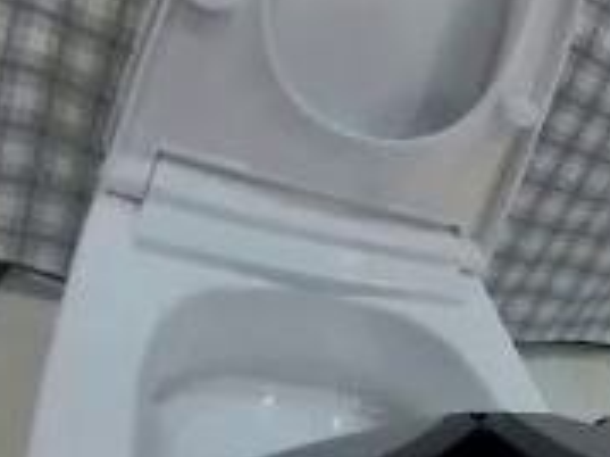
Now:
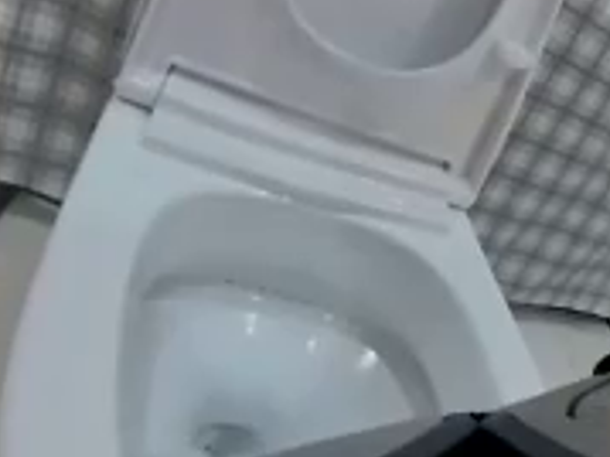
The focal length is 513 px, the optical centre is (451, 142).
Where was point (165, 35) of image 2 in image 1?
[151, 119]
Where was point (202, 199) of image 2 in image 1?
[206, 295]
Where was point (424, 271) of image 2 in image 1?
[439, 346]
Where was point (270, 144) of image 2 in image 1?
[272, 229]
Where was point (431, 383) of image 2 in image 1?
out of view
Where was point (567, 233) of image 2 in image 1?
[575, 268]
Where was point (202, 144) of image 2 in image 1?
[200, 238]
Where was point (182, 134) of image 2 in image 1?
[178, 228]
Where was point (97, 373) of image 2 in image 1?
out of view
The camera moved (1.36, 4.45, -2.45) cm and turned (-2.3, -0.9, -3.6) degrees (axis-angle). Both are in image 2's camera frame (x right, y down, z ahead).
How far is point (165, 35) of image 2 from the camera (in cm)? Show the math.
In image 1: (151, 119)
Lens distortion: too large to triangulate
Estimated depth ≈ 40.4 cm
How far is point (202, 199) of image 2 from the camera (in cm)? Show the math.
In image 1: (206, 295)
Lens distortion: too large to triangulate
Estimated depth ≈ 38.0 cm
